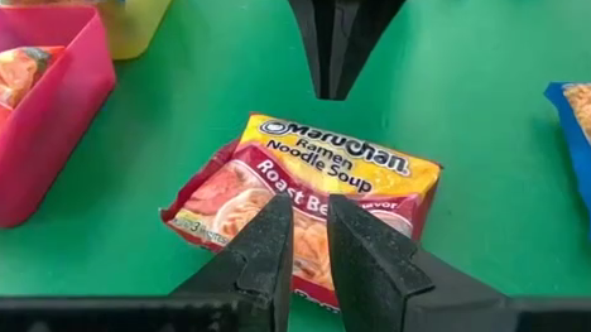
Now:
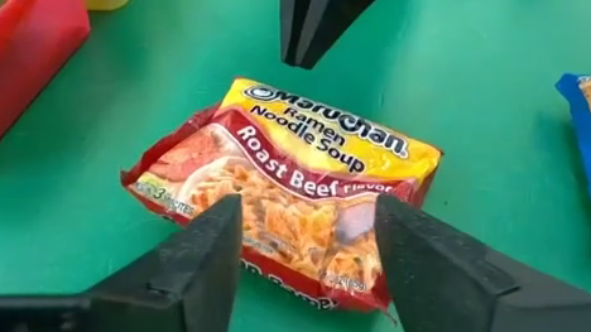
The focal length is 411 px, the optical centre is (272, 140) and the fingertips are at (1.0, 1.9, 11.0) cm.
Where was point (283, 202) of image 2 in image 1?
[302, 225]
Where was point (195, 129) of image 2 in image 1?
[219, 165]
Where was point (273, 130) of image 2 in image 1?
[288, 161]
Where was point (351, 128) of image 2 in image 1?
[357, 152]
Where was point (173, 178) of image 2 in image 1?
[206, 212]
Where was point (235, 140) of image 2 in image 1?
[256, 174]
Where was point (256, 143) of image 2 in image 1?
[275, 174]
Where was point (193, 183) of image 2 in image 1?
[223, 215]
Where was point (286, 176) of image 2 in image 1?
[303, 201]
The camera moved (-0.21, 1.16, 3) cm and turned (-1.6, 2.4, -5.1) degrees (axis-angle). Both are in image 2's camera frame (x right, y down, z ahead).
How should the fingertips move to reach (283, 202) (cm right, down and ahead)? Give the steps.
In image 1: (302, 225)
Lens distortion: small
Without the rotation = (302, 225) rotated by (1.6, -2.4, 5.1) degrees = (278, 215)
Shift in y = 215 - 202 = 13 px
Pixels from centre = 215 - 140 = 75 px
Depth = (focal length * move down - pixels from centre * move ahead) / shift = (411 * 1.16 - 75 * 3) / 13 = (476.76 - 225) / 13 = 251.76 / 13 = 19.4 cm
Right of the camera = (x - centre x) * depth / focal length = (283 - 272) * 19.4 / 411 = 0.5 cm
Down from the camera = (y - centre y) * depth / focal length = (202 - 140) * 19.4 / 411 = 2.9 cm
From the fingertips = (right, down, depth) - fingertips = (0.5, 2.9, 19.4) - (1.0, 1.9, 11.0) = (-0.5, 1.0, 8.4) cm
Would the fingertips close on that exact spot? no
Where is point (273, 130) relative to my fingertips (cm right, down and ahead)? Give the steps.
In image 1: (288, 161)
Lens distortion: small
Without the rotation = (288, 161) rotated by (1.6, -2.4, 5.1) degrees = (269, 150)
Shift in y = 150 - 130 = 20 px
Pixels from centre = 150 - 140 = 10 px
Depth = (focal length * move down - pixels from centre * move ahead) / shift = (411 * 1.16 - 10 * 3) / 20 = (476.76 - 30) / 20 = 446.76 / 20 = 22.3 cm
Right of the camera = (x - centre x) * depth / focal length = (273 - 272) * 22.3 / 411 = 0.1 cm
Down from the camera = (y - centre y) * depth / focal length = (130 - 140) * 22.3 / 411 = -0.5 cm
From the fingertips = (right, down, depth) - fingertips = (0.1, -0.5, 22.3) - (1.0, 1.9, 11.0) = (-0.9, -2.4, 11.3) cm
Would the fingertips close on that exact spot? no
